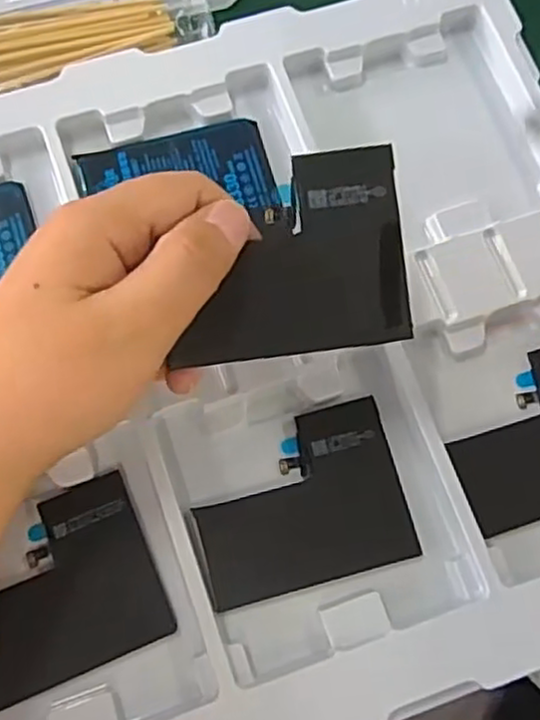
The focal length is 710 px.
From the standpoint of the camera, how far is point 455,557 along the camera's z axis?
265 millimetres

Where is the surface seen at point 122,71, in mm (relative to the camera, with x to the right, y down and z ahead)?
(-63, -121, 294)

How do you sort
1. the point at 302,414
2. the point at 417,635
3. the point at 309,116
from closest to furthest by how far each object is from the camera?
the point at 417,635 → the point at 302,414 → the point at 309,116

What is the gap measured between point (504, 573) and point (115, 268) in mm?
175

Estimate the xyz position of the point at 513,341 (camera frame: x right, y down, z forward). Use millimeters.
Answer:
(97, -7, 292)

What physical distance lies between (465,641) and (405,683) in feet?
0.084

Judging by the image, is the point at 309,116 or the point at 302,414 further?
the point at 309,116

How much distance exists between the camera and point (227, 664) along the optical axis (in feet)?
0.788

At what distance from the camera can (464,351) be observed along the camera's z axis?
28.3 centimetres

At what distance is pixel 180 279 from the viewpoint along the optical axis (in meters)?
0.198

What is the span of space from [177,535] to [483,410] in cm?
12.8

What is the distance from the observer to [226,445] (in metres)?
0.267

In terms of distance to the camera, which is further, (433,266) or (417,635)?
(433,266)

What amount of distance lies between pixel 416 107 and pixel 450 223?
61 millimetres

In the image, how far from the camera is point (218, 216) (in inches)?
8.32

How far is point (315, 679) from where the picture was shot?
0.793 ft

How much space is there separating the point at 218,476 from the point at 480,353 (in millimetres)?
116

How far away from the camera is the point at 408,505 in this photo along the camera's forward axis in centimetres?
27.1

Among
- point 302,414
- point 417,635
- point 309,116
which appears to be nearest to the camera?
point 417,635

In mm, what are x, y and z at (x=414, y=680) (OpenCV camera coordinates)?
(48, 109, 244)

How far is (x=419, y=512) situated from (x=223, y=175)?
155 mm

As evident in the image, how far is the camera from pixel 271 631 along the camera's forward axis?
255 mm

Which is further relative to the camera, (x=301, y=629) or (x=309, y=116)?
(x=309, y=116)
